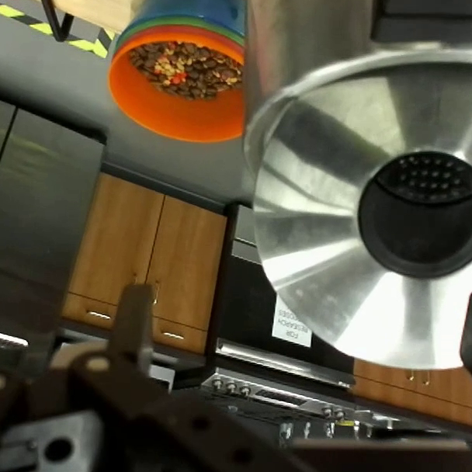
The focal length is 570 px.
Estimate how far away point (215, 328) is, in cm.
305.3
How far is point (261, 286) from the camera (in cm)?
326.0
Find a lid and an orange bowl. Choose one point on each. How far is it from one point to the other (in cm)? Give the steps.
Lid: at (431, 196), depth ≈ 18.3 cm
Orange bowl: at (189, 120), depth ≈ 49.8 cm
Gap in the image plane ≈ 12.7 cm
Depth gap = 49.8 − 18.3 = 31.5 cm
Total distance = √(gap in the image plane² + depth gap²) = √(12.7² + 31.5²) = 34.0 cm
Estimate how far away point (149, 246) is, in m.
3.065
